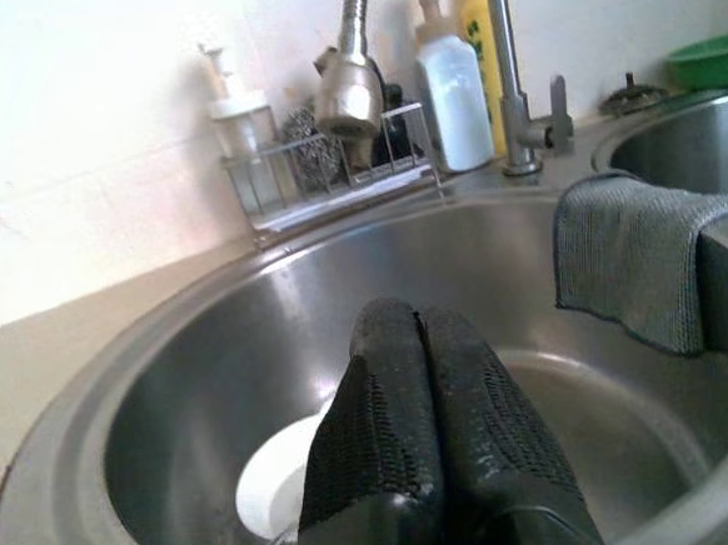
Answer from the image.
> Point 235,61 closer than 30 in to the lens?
yes
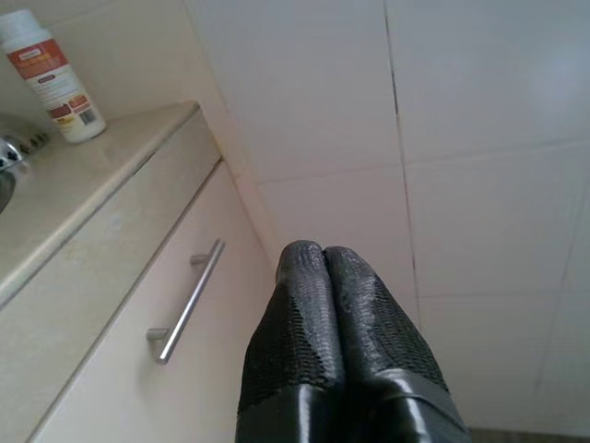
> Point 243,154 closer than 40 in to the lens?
yes
